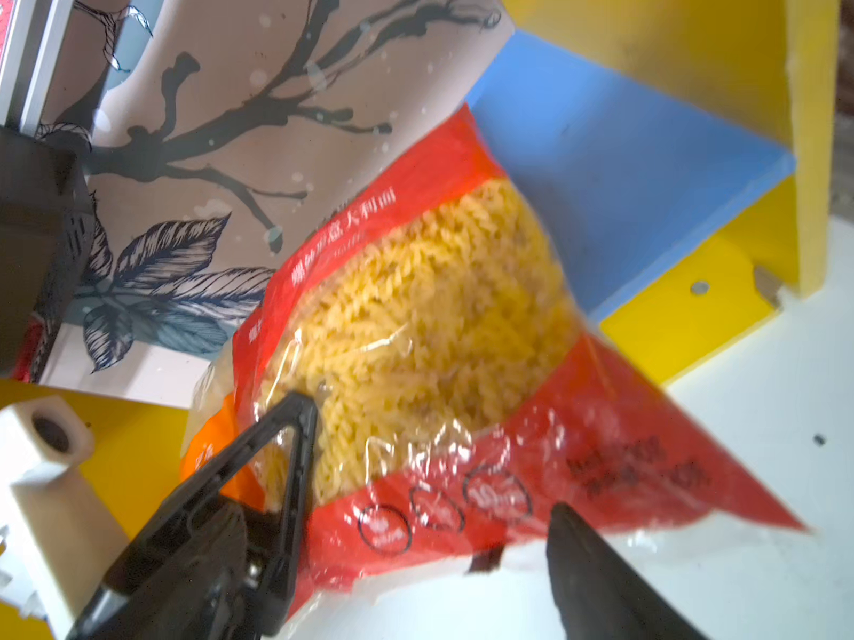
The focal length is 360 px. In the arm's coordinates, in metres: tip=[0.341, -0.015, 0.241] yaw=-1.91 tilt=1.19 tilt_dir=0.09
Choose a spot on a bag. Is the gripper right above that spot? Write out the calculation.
Bag: at (486, 416)
Where the gripper would land: (503, 525)
Gap right in the picture ≈ 0.007 m (measured parallel to the ground, though from here the point appears left of the landing spot)
Gap up in the picture ≈ 0.032 m
Picture right, in the arm's axes = (cos(yaw), sin(yaw)) = (cos(-1.91), sin(-1.91)) = (-0.333, -0.943)
Picture up, in the arm's axes = (-sin(yaw), cos(yaw)) = (0.943, -0.333)
Move = gap right * picture right + gap up * picture up = 0.007 * (-0.333, -0.943) + 0.032 * (0.943, -0.333) = (0.028, -0.017) m
Goal = tip + move = (0.341, -0.015) + (0.028, -0.017) = (0.369, -0.032) m
Distance to move = sqrt(0.028^2 + (-0.017)^2) = 0.033 m
Lined up (within 0.02 m)? 0.033 >= 0.02, so no
